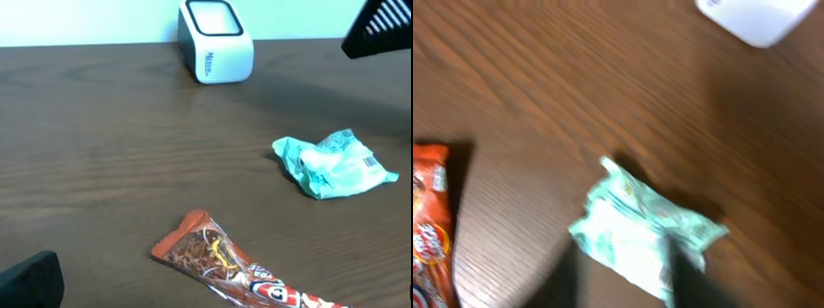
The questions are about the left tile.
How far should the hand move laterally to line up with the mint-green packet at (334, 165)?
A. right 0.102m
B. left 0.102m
A
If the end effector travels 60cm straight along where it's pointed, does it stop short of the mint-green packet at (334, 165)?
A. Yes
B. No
B
